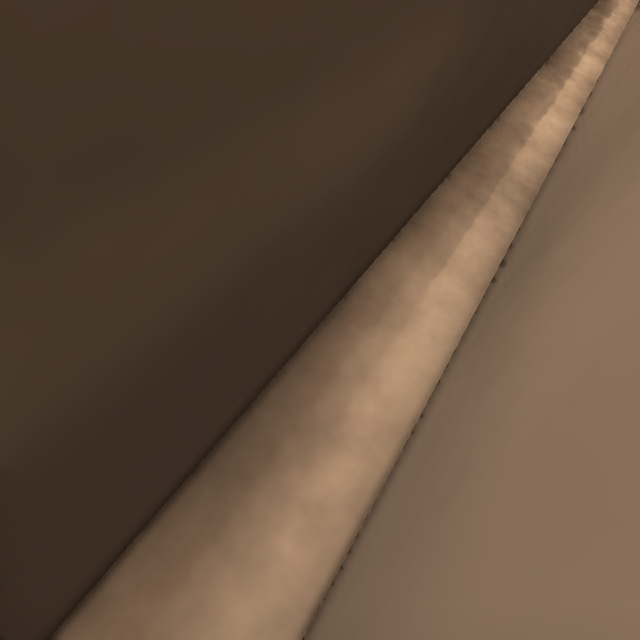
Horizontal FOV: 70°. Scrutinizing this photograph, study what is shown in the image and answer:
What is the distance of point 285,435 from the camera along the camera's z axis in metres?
0.382

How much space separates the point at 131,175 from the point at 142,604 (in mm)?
295

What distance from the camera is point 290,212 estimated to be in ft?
0.659

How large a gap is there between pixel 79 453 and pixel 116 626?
0.191 metres

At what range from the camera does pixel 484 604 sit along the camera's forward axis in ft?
0.415

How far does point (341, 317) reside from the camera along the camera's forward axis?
473 mm

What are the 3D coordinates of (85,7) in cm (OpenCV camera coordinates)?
(-3.6, -4.9, 7.1)

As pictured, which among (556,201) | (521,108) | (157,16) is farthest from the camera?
(521,108)

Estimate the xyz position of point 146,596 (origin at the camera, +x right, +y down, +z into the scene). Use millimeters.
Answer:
(-112, 179, 293)

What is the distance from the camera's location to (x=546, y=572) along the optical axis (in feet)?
0.362

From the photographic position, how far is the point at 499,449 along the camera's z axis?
18.9 centimetres

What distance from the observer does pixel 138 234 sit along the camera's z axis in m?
0.116

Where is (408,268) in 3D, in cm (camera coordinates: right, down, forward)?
(10.6, -6.2, 54.4)

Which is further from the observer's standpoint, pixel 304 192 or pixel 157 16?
pixel 304 192

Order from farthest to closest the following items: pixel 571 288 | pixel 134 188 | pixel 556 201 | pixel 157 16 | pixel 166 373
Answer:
pixel 556 201
pixel 571 288
pixel 166 373
pixel 134 188
pixel 157 16

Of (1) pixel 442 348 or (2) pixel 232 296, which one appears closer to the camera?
(2) pixel 232 296

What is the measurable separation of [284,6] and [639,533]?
0.468 feet

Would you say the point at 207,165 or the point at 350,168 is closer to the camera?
the point at 207,165

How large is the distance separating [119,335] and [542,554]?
13.2 cm

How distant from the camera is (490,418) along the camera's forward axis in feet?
0.740

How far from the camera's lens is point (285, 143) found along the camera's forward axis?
6.18 inches

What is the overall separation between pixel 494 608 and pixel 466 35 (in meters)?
0.309
